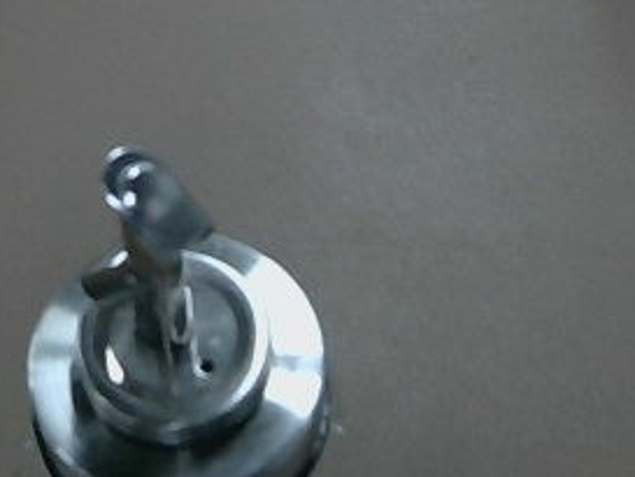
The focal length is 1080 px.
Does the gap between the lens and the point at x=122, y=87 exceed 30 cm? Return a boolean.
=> true
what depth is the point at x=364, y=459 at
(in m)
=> around 0.349 m
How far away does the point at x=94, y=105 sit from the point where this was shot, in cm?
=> around 41.8 cm
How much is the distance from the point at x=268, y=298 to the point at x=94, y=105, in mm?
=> around 226 mm
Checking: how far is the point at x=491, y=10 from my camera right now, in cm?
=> around 45.1 cm
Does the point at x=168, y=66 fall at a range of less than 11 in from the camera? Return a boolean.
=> false
